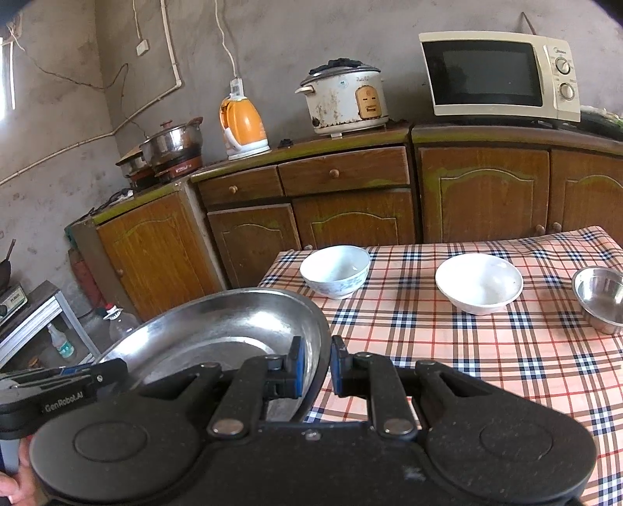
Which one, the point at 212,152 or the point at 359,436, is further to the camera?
the point at 212,152

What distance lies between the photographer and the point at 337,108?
0.803 m

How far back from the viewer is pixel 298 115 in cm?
118.3

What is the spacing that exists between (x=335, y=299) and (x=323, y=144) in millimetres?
458

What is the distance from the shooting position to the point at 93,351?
1054mm

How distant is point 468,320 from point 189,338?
40.2cm

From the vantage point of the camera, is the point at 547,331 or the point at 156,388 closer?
the point at 156,388

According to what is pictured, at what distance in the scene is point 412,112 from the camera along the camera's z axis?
3.284 ft

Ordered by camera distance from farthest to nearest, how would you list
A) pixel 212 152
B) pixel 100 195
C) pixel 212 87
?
pixel 100 195
pixel 212 152
pixel 212 87

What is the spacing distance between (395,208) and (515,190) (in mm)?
349

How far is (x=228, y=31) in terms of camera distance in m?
1.028

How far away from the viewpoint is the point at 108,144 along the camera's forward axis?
5.268 ft

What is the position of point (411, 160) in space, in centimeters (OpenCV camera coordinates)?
(26.4, -30.1, 70.2)

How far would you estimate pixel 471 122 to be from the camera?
626 mm

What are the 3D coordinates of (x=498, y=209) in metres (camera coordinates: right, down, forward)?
(0.495, -0.169, 0.648)

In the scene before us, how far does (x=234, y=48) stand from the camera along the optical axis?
107.8 centimetres

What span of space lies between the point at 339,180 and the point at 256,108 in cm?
79.0

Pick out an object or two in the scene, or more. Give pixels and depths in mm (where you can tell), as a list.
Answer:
- window [9,65]
- microwave [495,74]: 517 mm
